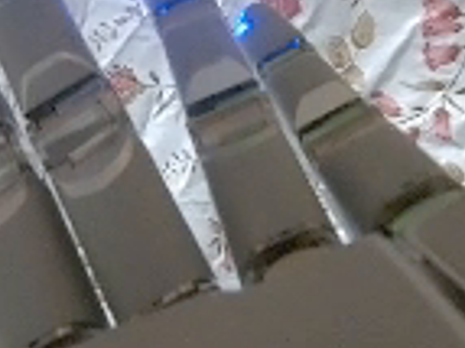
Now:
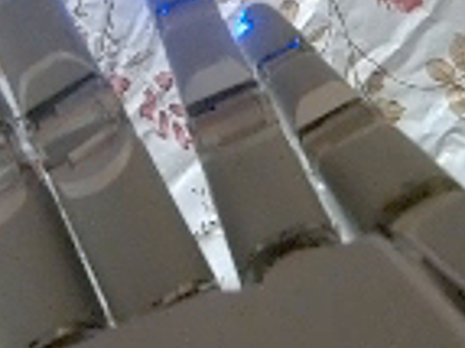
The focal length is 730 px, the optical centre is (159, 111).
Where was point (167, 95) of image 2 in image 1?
hidden
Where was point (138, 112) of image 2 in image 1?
hidden
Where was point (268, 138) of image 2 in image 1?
on the gripper
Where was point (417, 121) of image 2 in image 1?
hidden
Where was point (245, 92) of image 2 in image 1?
on the gripper
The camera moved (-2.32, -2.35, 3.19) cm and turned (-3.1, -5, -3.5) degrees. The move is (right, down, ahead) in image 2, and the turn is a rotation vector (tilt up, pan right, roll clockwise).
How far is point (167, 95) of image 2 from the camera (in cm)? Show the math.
Same point in image 1: hidden, so can't triangulate
Depth ≈ 64.1 cm
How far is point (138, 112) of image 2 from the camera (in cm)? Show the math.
Same point in image 1: hidden, so can't triangulate
Depth ≈ 65.9 cm
